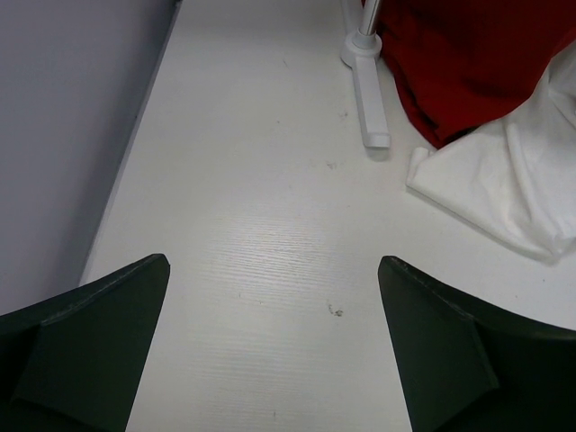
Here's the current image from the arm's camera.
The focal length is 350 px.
Distance of the spot at pixel <192, 115> from the lens? 49.7cm.
How far apart are the spot at pixel <99, 205> and the spot at pixel <326, 314> in real space, point to point? 33.1cm.
Let me know the depth of the spot at pixel <326, 314>. 37.7cm.
Tell me the distance from the viewpoint to the spot at pixel <462, 180>. 43.2cm.
How far is the spot at pixel <538, 198> from me, looking through this camera? 41.0cm.
